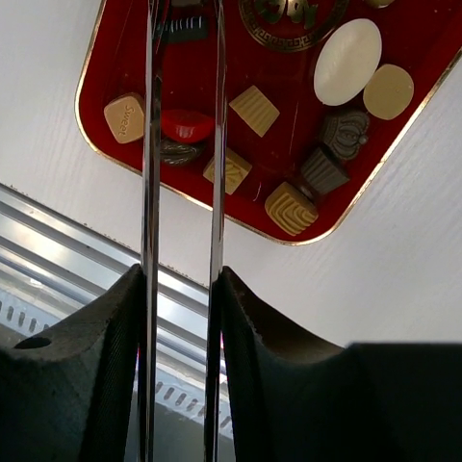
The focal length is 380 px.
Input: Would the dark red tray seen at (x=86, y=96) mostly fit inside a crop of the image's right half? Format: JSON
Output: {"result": "no"}
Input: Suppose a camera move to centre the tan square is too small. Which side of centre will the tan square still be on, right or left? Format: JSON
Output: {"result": "left"}
